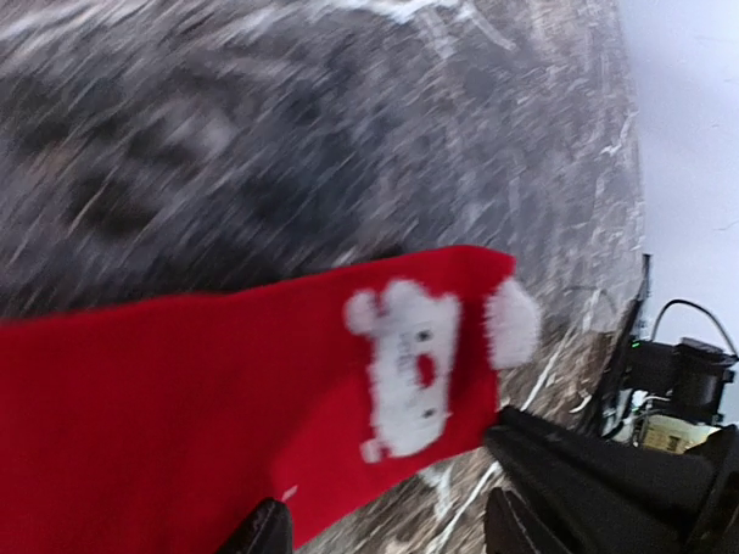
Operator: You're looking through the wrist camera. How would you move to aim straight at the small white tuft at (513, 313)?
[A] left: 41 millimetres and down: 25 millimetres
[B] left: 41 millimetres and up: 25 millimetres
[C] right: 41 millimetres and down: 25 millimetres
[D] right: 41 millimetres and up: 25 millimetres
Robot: D
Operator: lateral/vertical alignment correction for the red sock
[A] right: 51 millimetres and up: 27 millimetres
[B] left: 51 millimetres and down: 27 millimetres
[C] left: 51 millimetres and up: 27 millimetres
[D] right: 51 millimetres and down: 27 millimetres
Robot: C
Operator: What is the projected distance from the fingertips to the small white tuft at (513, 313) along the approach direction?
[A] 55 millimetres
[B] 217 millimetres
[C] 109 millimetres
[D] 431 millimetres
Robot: A
